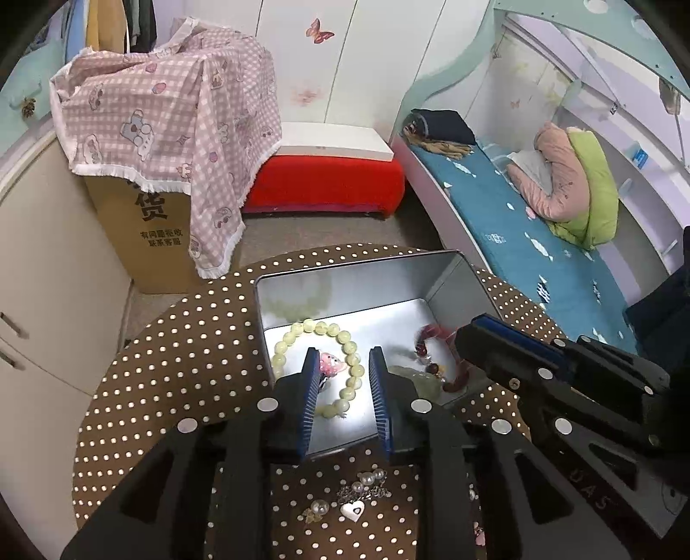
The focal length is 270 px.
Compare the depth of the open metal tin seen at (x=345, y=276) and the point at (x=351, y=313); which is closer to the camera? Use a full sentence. The nearer to the camera, of the open metal tin seen at (x=345, y=276) and the point at (x=351, y=313), is the open metal tin seen at (x=345, y=276).
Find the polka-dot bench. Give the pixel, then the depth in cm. (x=173, y=366), 16 cm
